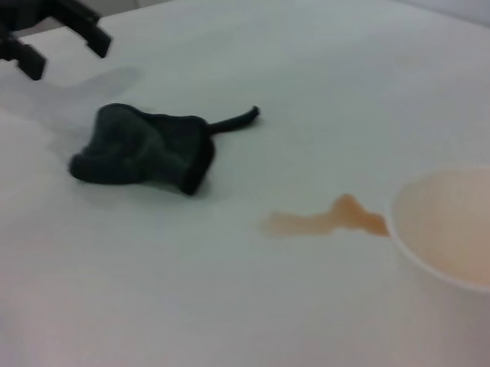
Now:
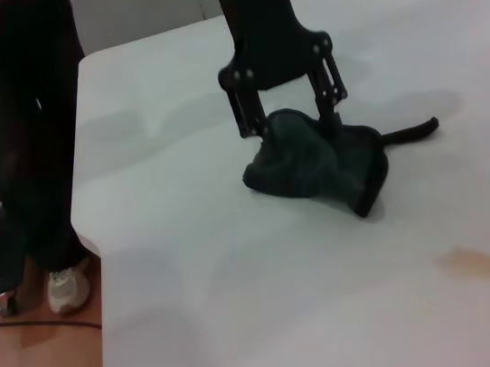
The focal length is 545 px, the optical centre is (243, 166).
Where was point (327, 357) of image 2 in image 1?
[149, 322]
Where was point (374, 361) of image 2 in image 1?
[195, 318]
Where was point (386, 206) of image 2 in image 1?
[213, 185]
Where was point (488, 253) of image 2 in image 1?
[301, 214]
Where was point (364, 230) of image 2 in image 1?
[191, 206]
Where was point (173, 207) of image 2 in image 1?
out of view
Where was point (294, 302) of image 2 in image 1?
[118, 277]
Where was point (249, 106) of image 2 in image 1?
moved
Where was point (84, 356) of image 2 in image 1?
out of view
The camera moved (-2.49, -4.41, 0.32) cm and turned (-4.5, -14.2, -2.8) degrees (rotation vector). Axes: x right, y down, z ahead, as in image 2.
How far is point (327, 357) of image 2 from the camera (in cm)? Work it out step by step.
Match in image 1: (149, 322)
Lens distortion: small
Corrected for the turn = (149, 322) rotated by (4.5, 14.2, 2.8) degrees = (279, 273)
Shift in y = 273 - 357 = -84 px
Pixels from centre = 273 - 166 = 107 px
Depth = (focal length * move down - pixels from centre * move ahead) / shift = (545 * (-4.41) - 107 * 0.32) / (-84) = (-2403.45 - 34.24) / (-84) = -2437.69 / (-84) = 29.0 cm
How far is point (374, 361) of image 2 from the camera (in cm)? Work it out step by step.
Match in image 1: (195, 318)
Lens distortion: small
Corrected for the turn = (195, 318) rotated by (4.5, 14.2, 2.8) degrees = (324, 274)
Shift in y = 274 - 361 = -87 px
Pixels from centre = 274 - 166 = 108 px
Depth = (focal length * move down - pixels from centre * move ahead) / shift = (545 * (-4.41) - 108 * 0.32) / (-87) = (-2403.45 - 34.56) / (-87) = -2438.01 / (-87) = 28.0 cm
